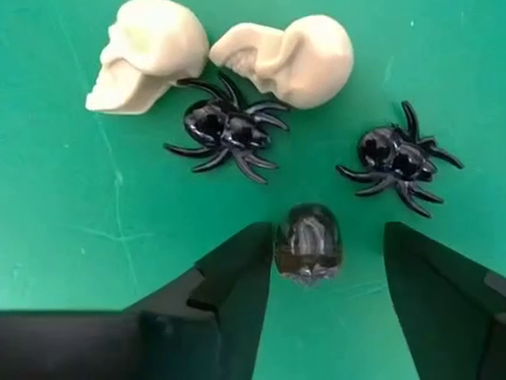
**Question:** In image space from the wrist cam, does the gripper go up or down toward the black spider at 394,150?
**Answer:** up

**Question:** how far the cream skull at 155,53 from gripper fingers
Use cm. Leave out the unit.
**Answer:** 6.7

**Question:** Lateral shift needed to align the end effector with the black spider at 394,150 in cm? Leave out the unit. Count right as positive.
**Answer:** 1.6

